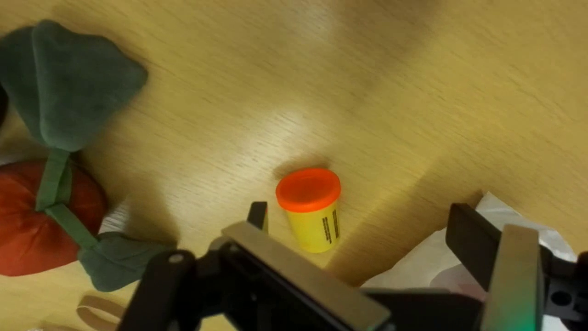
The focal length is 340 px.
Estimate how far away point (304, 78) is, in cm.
25.6
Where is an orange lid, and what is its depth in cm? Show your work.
Location: (309, 189)
Edge pixels: (277, 198), (339, 182)
Size in the image = √((339 - 277)² + (198 - 182)²) = 64 px
True size ≈ 4.9 cm
Distance from the camera = focal length · true size / size in the image = 340 · 4.9 / 64 = 26.0 cm
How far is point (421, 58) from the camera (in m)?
0.260
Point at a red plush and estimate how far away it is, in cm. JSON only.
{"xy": [39, 248], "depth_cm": 21.2}
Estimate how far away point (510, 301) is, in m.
0.082
